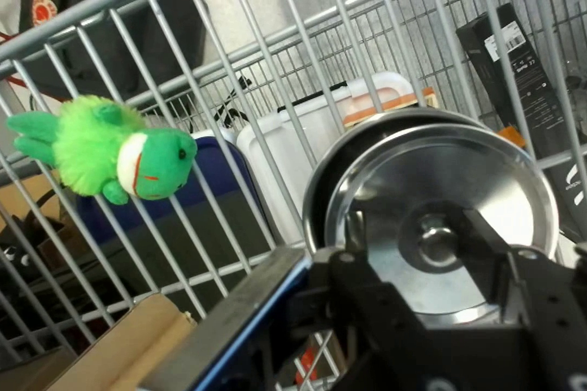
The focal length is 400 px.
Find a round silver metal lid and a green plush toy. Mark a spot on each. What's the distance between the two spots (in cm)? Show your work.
Round silver metal lid: at (444, 167), depth ≈ 17.2 cm
Green plush toy: at (116, 158), depth ≈ 18.8 cm
Gap across the image ≈ 15.1 cm
Depth gap = 18.8 - 17.2 = 1.6 cm
Straight-line distance = √(gap across the image² + depth gap²) = √(15.1² + 1.6²) = 15.2 cm
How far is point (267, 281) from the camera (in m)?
0.108
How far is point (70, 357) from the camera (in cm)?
25.7
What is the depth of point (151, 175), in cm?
18.5
